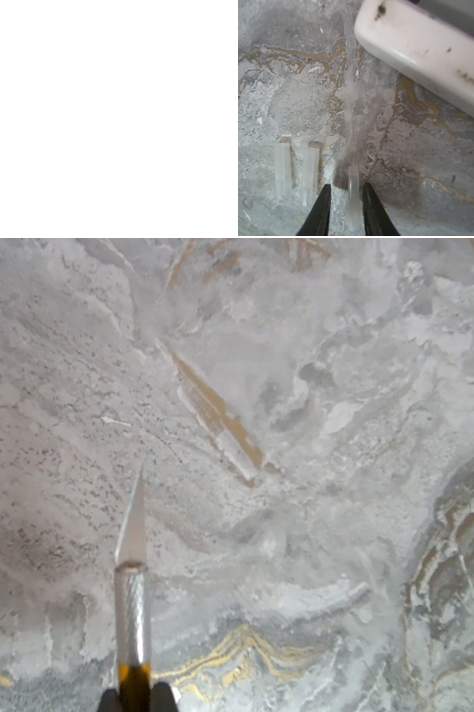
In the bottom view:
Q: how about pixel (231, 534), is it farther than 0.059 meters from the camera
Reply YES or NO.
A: YES
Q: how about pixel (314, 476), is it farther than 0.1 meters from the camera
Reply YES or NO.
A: YES
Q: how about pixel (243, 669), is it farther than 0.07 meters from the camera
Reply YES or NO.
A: YES
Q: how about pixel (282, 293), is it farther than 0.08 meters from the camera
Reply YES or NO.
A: YES
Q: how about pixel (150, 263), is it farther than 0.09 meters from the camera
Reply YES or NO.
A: YES
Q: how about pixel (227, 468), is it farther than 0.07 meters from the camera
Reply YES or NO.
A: YES
